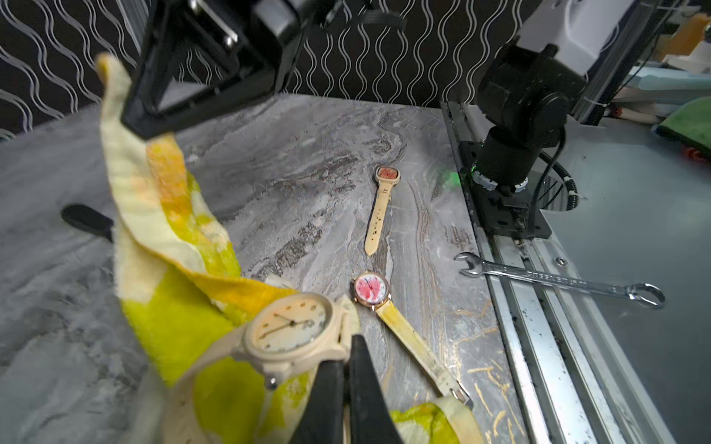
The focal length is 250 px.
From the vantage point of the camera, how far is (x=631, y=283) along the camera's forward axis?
245mm

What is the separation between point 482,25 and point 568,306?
519mm

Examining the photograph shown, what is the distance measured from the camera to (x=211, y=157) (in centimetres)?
38.6

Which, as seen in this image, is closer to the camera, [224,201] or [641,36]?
[224,201]

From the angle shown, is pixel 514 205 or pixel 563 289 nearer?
pixel 563 289

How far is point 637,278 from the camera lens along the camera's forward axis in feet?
0.818

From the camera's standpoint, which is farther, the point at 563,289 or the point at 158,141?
the point at 563,289

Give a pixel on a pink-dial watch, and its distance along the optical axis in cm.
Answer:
[370, 289], 22.1 cm

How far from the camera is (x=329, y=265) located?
249 mm

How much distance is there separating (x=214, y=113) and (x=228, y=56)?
3.0 cm

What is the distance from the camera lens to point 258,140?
1.418 ft

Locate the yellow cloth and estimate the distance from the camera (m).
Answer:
(173,238), 0.136 m

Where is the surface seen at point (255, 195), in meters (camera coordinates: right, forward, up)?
(-0.124, 0.324, 0.017)

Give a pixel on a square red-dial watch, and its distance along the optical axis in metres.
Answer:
[387,174], 0.354 metres

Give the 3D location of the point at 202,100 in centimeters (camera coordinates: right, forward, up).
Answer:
(-8.2, 13.9, 5.7)

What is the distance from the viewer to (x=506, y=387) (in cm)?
18.0

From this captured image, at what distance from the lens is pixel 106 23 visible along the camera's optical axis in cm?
54.3

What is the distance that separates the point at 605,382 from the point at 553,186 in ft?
0.841

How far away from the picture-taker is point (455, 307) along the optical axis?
0.732ft

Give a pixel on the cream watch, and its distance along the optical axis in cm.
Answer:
(269, 357), 7.4 cm

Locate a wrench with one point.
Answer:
(557, 278)

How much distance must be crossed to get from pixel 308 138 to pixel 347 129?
3.18 inches
